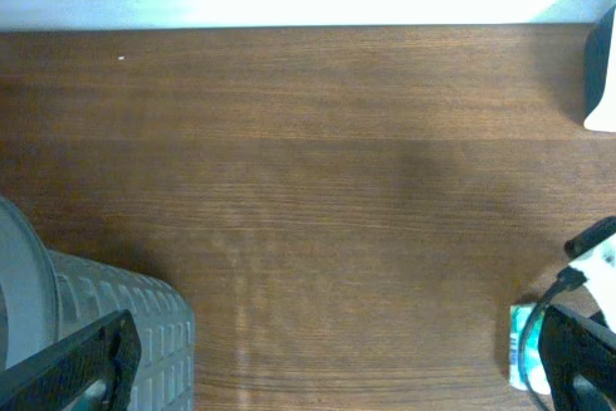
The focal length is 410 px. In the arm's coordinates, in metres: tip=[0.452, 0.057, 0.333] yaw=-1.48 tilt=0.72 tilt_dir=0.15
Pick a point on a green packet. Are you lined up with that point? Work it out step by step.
Green packet: pixel (521, 311)
Where the gripper would land if lowered vertically: (357, 305)
Error right in the image ≈ 0.165 m
Error up in the image ≈ -0.005 m
Image right, in the arm's axes = (cos(yaw), sin(yaw)) = (cos(-1.48), sin(-1.48)) = (0.091, -0.996)
Image up, in the arm's axes = (-sin(yaw), cos(yaw)) = (0.996, 0.091)
Move = error right × image right + error up × image up = 0.165 × (0.091, -0.996) + (-0.005) × (0.996, 0.091) = (0.010, -0.165) m
Goal = tip + move = (0.452, 0.057) + (0.010, -0.165) = (0.462, -0.108) m
Length of the move = √(0.010² + (-0.165)²) = 0.165 m
Lined up (within 0.02 m)? 0.165 ≥ 0.02, so no
